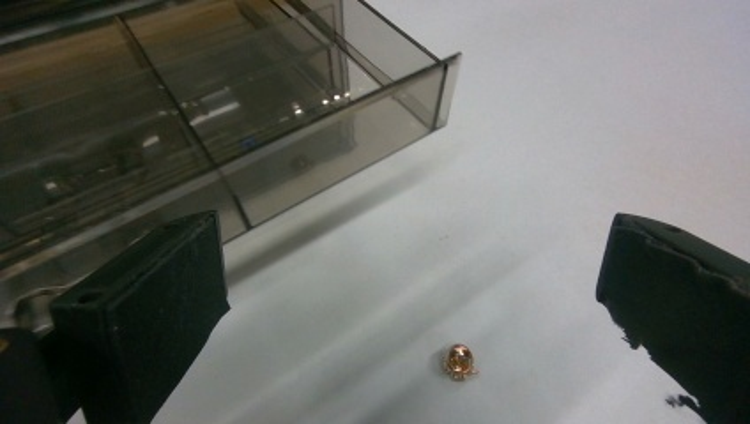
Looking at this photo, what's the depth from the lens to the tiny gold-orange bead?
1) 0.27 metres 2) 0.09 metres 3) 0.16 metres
3)
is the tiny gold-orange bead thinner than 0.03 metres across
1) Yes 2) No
1)
